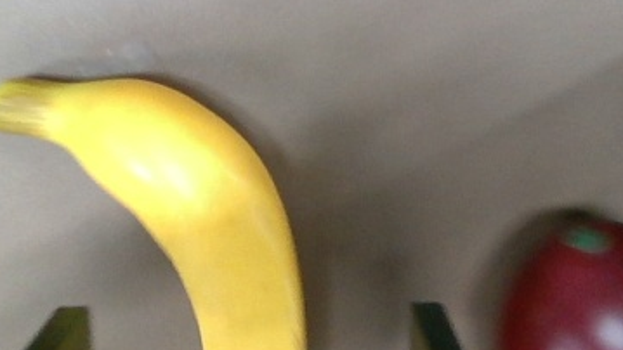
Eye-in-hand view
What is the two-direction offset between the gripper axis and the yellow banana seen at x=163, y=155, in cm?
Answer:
2.8 to the left, then 3.7 up
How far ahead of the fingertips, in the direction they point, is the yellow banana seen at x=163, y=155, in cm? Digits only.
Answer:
3.3
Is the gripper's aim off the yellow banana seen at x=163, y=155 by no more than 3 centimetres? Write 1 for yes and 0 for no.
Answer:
0
